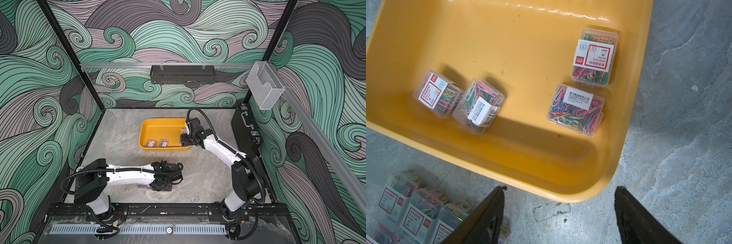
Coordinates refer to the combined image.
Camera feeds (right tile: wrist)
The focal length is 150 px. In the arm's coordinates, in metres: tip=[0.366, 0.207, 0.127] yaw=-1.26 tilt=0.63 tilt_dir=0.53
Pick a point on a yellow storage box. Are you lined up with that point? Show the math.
Yellow storage box: pixel (503, 40)
Spot straight below the gripper: (570, 163)
Gap right in the image ≈ -0.112 m
Gap up in the image ≈ 0.185 m
Image right, in the arm's axes = (cos(yaw), sin(yaw)) = (cos(-1.26), sin(-1.26)) = (0.306, -0.952)
Image up, in the arm's axes = (-sin(yaw), cos(yaw)) = (0.952, 0.306)
Move = gap right × image right + gap up × image up = -0.112 × (0.306, -0.952) + 0.185 × (0.952, 0.306) = (0.142, 0.163) m
New position = tip + move = (0.366, 0.207) + (0.142, 0.163) = (0.508, 0.370) m
Length of the move = √(0.142² + 0.163²) = 0.216 m
Lined up (within 0.02 m)? 0.216 ≥ 0.02, so no
